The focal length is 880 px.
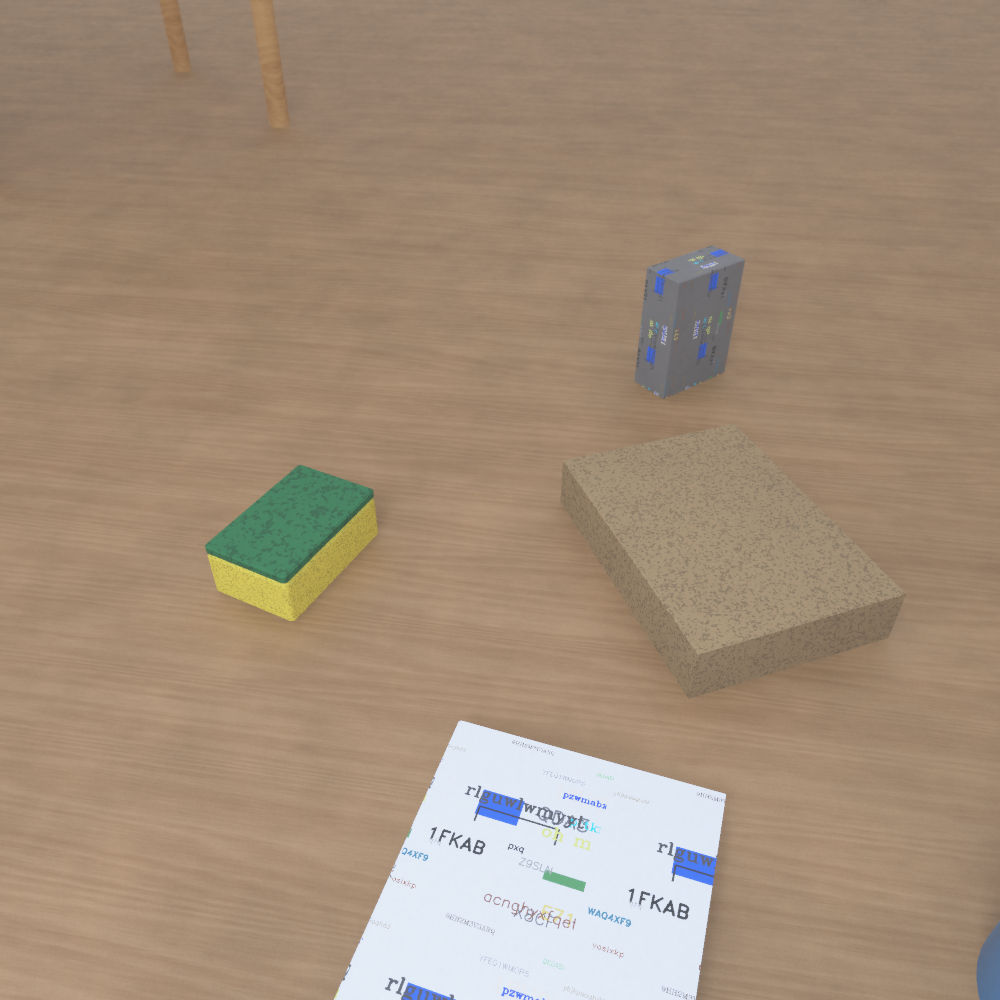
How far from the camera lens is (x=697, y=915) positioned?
0.336 metres

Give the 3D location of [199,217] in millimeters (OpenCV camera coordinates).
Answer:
(-325, -306, 948)

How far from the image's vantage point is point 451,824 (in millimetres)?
365

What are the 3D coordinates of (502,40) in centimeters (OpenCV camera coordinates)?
(0.5, -85.6, 163.2)

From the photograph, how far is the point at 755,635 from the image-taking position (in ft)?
1.411

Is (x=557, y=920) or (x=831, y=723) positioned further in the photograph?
(x=831, y=723)

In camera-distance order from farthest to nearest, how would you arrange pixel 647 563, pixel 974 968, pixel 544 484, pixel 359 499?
pixel 544 484, pixel 359 499, pixel 647 563, pixel 974 968

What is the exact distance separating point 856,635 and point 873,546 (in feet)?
0.305

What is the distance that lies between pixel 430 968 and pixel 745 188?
93.2 cm

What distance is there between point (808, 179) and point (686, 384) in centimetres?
52.5

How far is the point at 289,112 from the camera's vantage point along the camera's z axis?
4.139ft

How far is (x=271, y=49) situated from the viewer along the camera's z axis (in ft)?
3.753

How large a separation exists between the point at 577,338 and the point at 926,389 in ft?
0.903

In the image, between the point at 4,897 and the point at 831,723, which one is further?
the point at 831,723

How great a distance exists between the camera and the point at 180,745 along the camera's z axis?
0.422 meters

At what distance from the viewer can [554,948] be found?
326mm

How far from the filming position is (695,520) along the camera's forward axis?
498 mm

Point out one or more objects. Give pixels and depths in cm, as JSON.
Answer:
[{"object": "box", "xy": [687, 320], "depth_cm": 63.0}]
